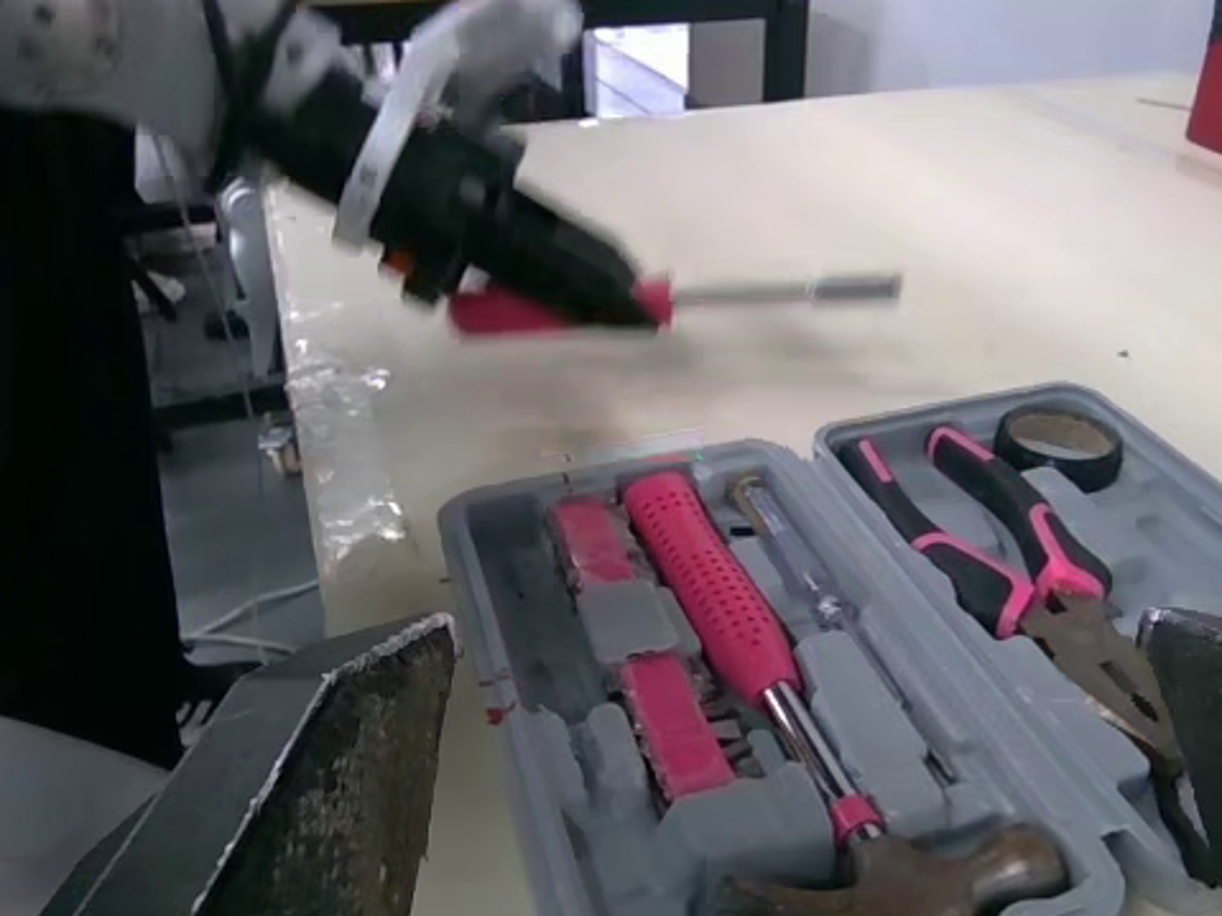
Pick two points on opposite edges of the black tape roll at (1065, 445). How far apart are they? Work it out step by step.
True size ≈ 4.3 cm
Edges: (1000, 423), (1120, 465)
Apparent size = √((1120 - 1000)² + (465 - 423)²) = 127 px
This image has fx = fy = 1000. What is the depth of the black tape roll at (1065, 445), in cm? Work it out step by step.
Depth = focal length × true size / apparent size = 1000 × 4.3 / 127 = 33.9 cm
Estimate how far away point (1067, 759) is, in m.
0.23
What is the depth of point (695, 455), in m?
0.33
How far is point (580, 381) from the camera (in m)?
0.42
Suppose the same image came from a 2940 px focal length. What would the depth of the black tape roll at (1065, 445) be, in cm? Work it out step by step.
Depth = focal length × true size / apparent size = 2940 × 4.3 / 127 = 99.5 cm
